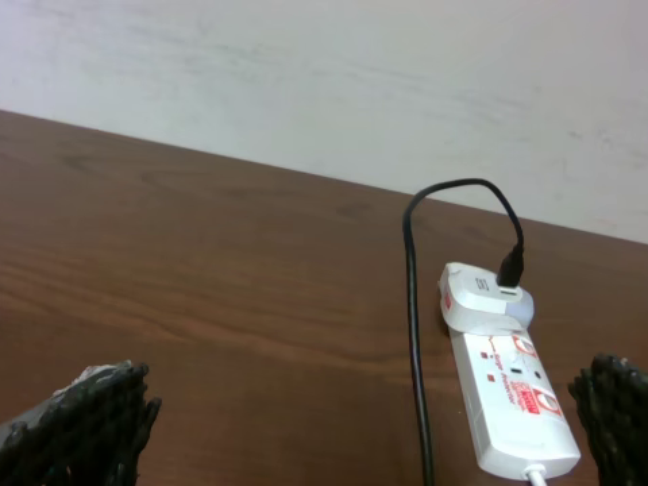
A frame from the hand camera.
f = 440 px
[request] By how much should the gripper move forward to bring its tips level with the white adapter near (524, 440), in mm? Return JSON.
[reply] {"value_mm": 121}
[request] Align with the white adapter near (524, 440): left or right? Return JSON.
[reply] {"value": "right"}
